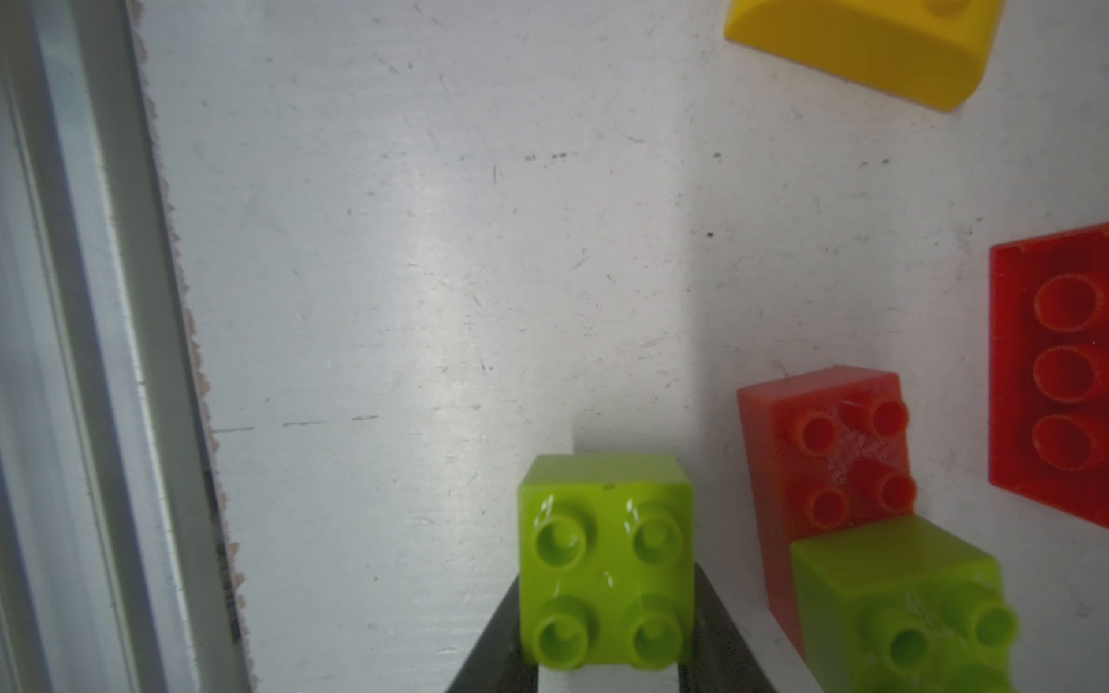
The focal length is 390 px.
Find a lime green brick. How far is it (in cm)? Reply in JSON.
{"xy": [606, 509], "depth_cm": 7.0}
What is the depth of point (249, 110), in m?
0.097
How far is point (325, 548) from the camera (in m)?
0.107
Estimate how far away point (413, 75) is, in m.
0.098
